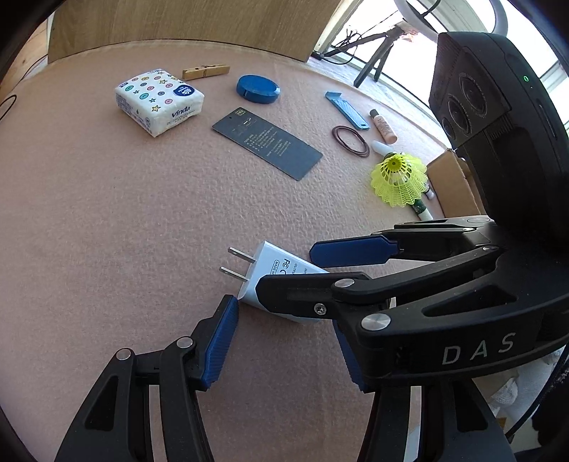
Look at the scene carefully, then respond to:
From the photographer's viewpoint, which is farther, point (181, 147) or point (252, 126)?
point (252, 126)

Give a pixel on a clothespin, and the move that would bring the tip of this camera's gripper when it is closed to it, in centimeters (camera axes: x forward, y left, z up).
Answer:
(205,71), offset (5.5, 9.3, 23.1)

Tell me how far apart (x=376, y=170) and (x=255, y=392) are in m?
0.22

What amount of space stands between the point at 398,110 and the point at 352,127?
0.957ft

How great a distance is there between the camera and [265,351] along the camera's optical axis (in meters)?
0.11

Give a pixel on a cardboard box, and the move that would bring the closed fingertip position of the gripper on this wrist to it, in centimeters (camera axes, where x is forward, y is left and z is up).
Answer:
(452, 185), offset (13.9, -26.9, 12.3)

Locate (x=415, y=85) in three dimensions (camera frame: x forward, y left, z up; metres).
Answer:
(0.519, -0.457, 0.543)

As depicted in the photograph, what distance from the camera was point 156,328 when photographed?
0.311ft

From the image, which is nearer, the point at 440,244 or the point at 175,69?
the point at 440,244

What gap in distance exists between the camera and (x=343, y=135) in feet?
0.80

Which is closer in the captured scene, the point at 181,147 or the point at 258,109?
the point at 181,147

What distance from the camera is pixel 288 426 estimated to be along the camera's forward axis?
99mm

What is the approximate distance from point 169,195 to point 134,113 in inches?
3.53

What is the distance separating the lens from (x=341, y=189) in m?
0.20

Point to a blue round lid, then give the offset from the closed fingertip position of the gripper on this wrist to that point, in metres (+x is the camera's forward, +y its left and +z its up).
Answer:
(258, 89), offset (0.067, 0.029, 0.201)

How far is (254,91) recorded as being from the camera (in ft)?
0.64

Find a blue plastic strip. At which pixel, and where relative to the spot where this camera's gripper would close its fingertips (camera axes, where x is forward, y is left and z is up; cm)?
(345, 110), offset (13.6, -8.6, 22.2)

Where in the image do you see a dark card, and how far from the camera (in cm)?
[267,141], 18.4 cm

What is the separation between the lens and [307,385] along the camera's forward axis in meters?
0.11

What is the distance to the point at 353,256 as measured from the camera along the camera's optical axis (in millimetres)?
136

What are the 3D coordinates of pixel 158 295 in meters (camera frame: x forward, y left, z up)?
(0.102, 0.069, -0.030)

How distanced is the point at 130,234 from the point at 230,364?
0.314 feet

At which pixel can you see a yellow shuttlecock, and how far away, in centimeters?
(399, 179), 20.0 centimeters
